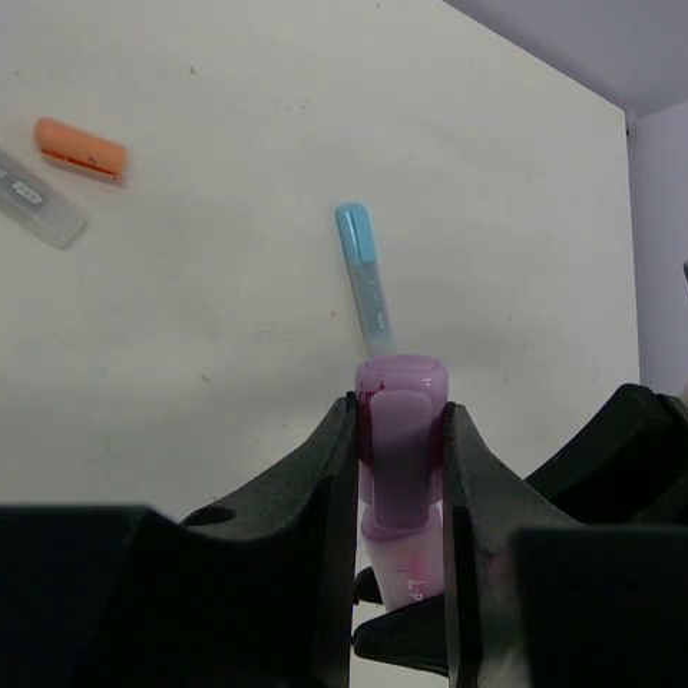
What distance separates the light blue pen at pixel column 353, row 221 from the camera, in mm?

approx. 418 millimeters

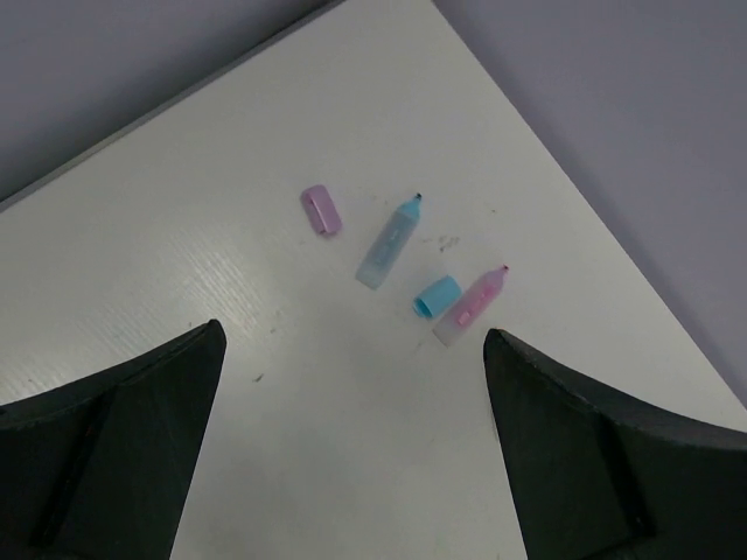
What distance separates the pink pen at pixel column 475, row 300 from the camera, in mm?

approx. 437 millimeters

